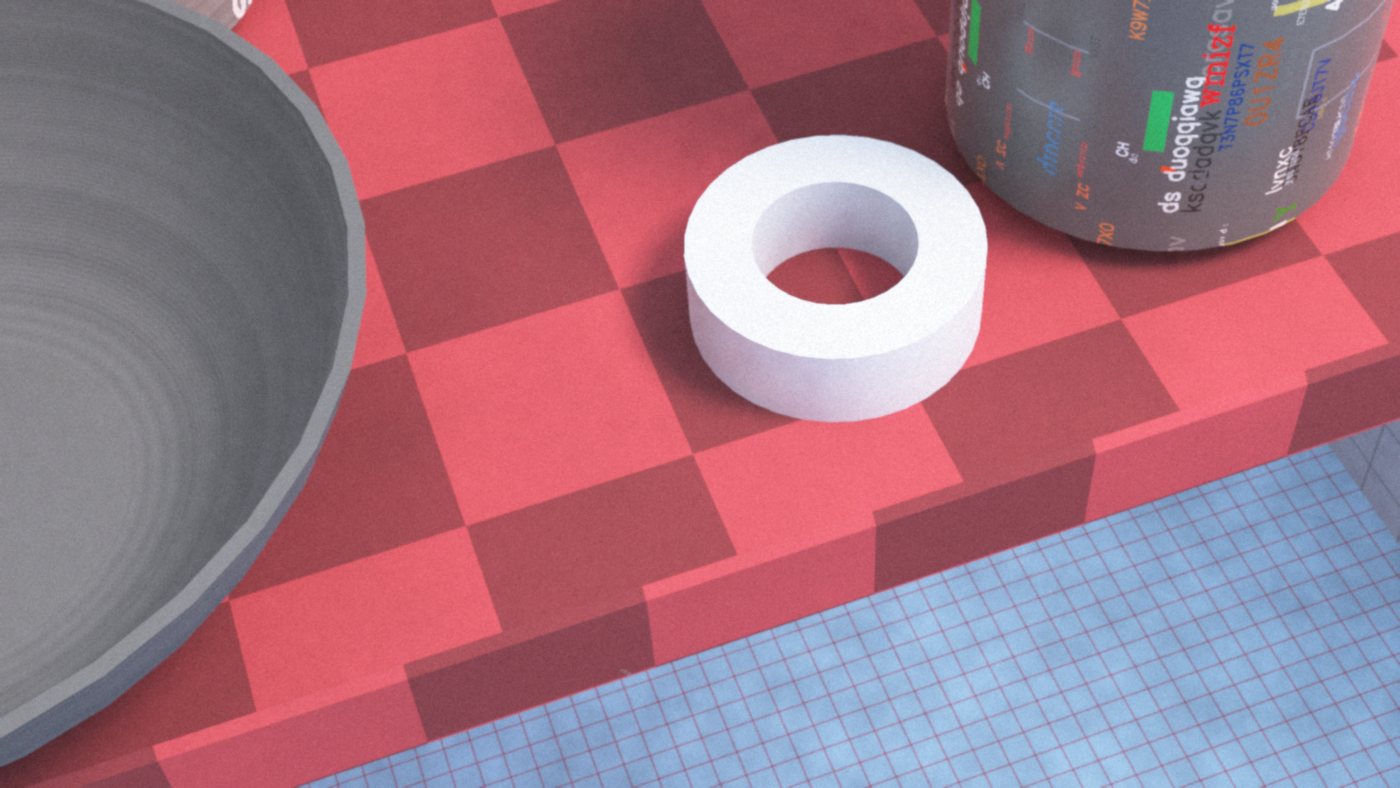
Next, the distance between the spot at pixel (799, 157) and the spot at pixel (739, 177). Report lengths in millimeters. Roughly is fine. Digits only. -> 13
Next, the distance between the spot at pixel (204, 111) and the spot at pixel (247, 480). Report lengths in millimeters. Roughly is fine. Digits only. -> 76
Next, the distance between the spot at pixel (808, 453) and the spot at pixel (275, 784). Report lengths in millimeters. Roughly is fine. Digits only. -> 115
Along the viewing direction, how far away is the spot at pixel (226, 768), in millimeters? Roughly is fine. Digits only. -> 355
Need depth of the spot at pixel (739, 177) from the camera. Report lengths in millimeters. Roughly is fine. Digits only. -> 396
Give me the depth of the spot at pixel (247, 480). Report lengths in millimeters. Roughly is fine. Digits only. -> 357
How far away does the spot at pixel (808, 453) sit from the point where this was shot, in millimeters? Roughly is fine. Digits only. -> 377
